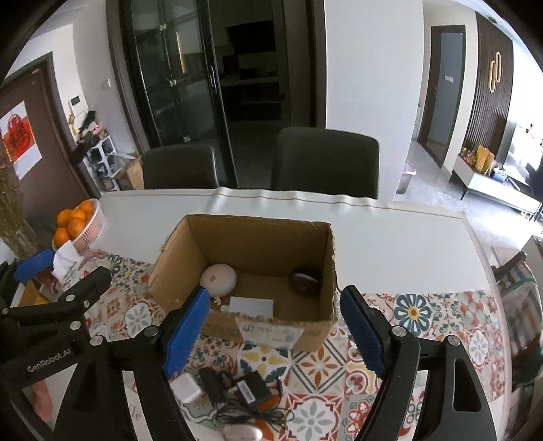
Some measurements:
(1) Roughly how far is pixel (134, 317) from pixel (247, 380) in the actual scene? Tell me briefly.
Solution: The estimated distance from pixel (247, 380) to pixel (134, 317) is 28.2cm.
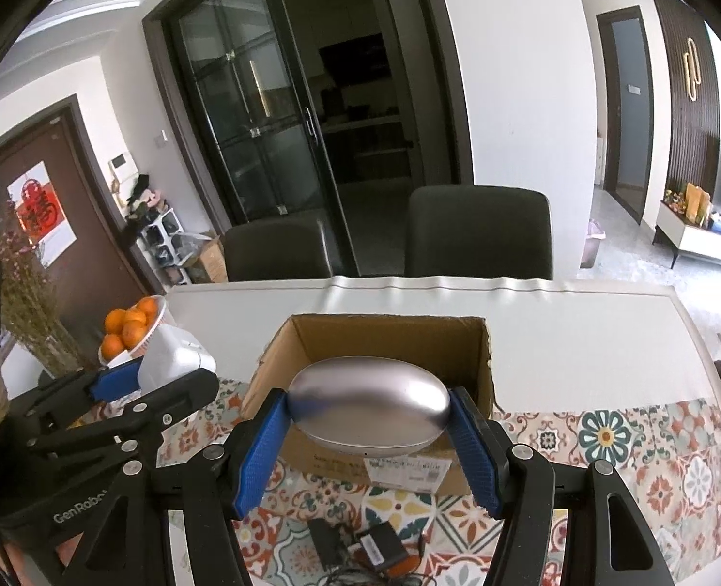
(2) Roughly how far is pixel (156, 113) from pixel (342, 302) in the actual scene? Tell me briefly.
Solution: The estimated distance from pixel (342, 302) to pixel (156, 113) is 184.8cm.
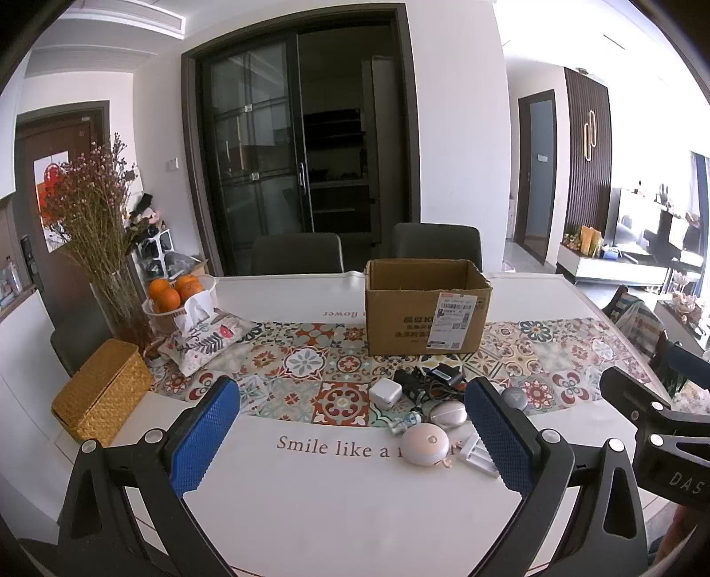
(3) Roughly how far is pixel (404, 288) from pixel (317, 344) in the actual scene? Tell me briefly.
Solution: The estimated distance from pixel (317, 344) to pixel (404, 288) is 23.7cm.
